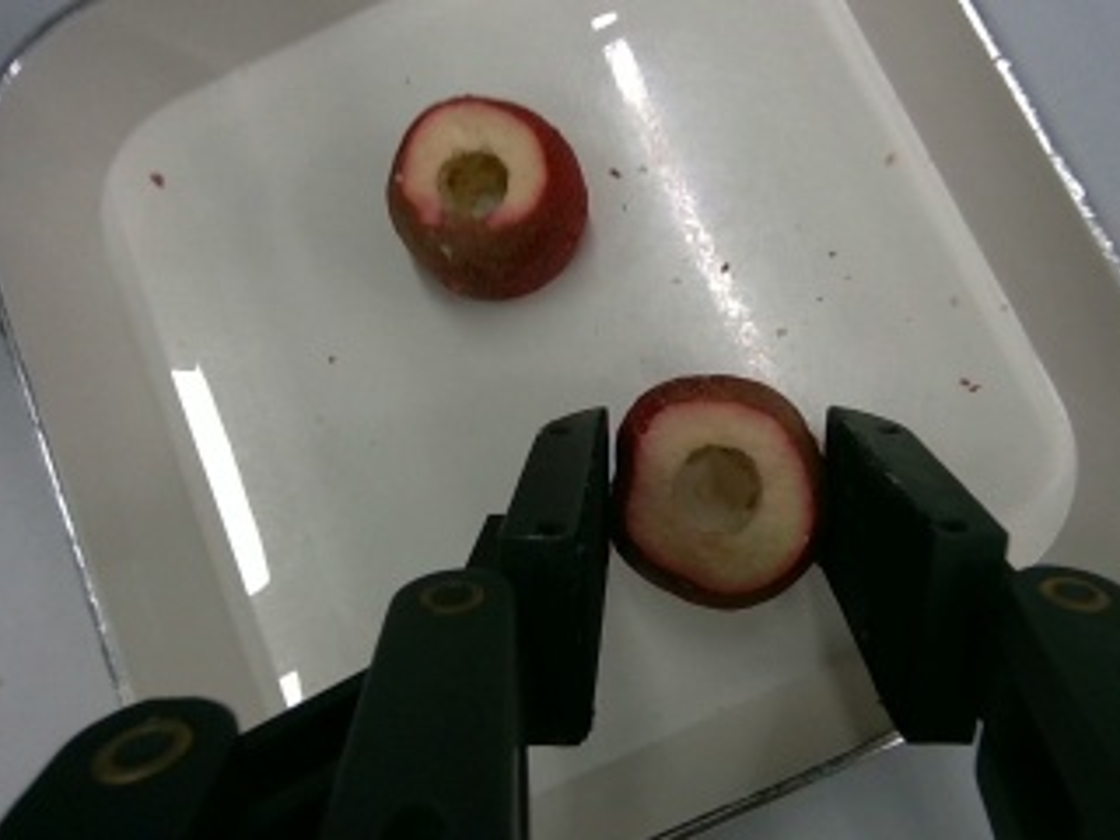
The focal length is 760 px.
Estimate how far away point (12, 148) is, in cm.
12.2
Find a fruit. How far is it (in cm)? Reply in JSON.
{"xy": [488, 190], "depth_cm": 11.1}
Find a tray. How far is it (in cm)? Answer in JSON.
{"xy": [848, 250], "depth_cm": 12.2}
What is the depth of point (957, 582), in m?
0.07
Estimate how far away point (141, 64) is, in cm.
12.9
